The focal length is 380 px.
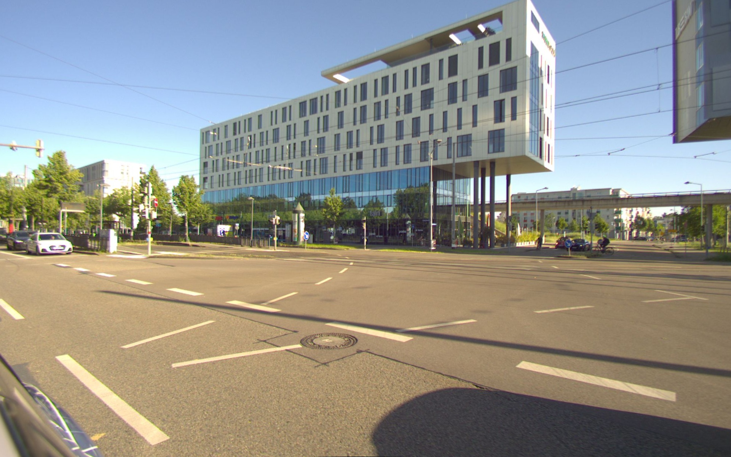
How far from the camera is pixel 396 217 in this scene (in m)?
54.4

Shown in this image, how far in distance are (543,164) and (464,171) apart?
33.8 feet

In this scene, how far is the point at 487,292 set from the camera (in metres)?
9.26

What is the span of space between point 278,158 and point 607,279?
6526 centimetres

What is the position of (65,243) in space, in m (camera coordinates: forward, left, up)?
(24.23, 18.80, -0.98)

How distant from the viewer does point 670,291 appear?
9537 mm

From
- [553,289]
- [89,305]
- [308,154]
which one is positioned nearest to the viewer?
[89,305]

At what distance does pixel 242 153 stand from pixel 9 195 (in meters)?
39.3

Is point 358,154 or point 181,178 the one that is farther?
point 358,154

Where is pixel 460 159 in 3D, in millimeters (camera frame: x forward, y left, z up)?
(48401, -12786, 8388)

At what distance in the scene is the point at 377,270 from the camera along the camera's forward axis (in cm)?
1430

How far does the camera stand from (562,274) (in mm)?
13610

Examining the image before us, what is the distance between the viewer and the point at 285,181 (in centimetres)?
7000

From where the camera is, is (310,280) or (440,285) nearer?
(440,285)

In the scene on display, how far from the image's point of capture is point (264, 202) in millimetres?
74003

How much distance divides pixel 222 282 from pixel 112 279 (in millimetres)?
3925

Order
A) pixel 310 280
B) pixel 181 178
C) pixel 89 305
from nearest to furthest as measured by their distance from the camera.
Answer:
pixel 89 305, pixel 310 280, pixel 181 178

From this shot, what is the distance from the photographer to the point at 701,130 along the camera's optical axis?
37.7 metres

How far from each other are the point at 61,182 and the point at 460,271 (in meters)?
35.5

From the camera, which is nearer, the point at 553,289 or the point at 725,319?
the point at 725,319

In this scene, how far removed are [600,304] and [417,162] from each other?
45.8m

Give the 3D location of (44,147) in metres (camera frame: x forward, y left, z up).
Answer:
(19.83, 16.48, 4.03)

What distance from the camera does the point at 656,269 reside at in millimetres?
16457
